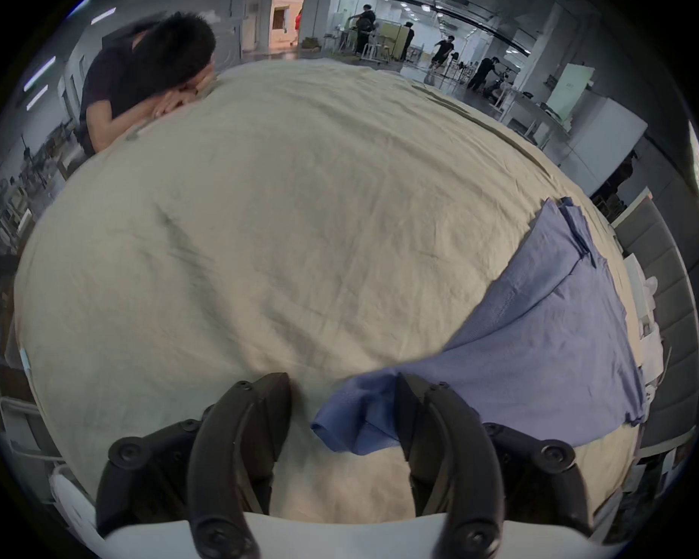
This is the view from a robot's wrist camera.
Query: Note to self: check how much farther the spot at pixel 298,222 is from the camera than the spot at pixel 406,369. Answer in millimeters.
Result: 33 millimeters
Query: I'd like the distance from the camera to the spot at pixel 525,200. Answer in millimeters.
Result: 234 millimeters
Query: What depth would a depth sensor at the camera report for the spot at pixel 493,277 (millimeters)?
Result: 151 millimeters
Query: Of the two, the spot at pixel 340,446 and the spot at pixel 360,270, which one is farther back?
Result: the spot at pixel 360,270
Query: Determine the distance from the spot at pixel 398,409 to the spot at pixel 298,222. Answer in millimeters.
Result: 132 millimeters
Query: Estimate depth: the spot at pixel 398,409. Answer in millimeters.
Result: 99 millimeters
